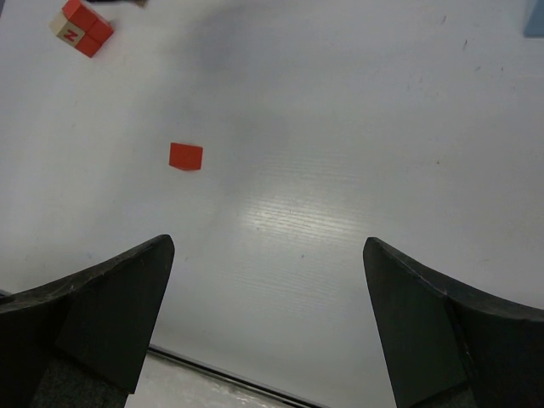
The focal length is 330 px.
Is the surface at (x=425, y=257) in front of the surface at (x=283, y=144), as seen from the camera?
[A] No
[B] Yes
[B] Yes
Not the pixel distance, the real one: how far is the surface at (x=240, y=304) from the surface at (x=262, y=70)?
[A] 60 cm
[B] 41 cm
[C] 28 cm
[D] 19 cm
[C] 28 cm
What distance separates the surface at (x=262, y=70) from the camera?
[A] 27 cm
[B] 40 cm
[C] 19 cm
[B] 40 cm
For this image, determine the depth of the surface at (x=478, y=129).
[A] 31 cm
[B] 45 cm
[A] 31 cm
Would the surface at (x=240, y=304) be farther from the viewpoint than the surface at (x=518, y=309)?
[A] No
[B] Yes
[B] Yes
